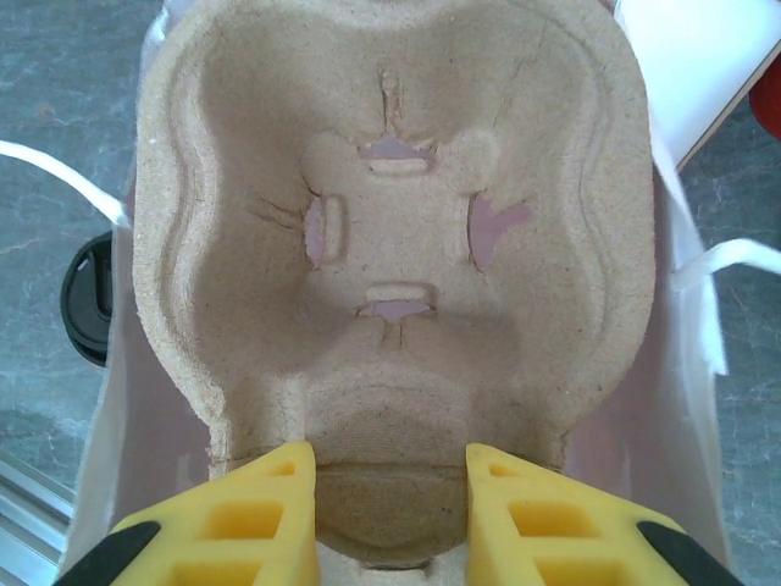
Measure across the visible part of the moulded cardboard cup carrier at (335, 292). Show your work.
Physical span ≈ 10.0 cm
Edge pixels: (136, 292), (653, 292)
Apparent span = 653 - 136 = 517 px
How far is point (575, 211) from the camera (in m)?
0.092
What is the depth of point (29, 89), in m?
0.453
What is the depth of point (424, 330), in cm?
11.4
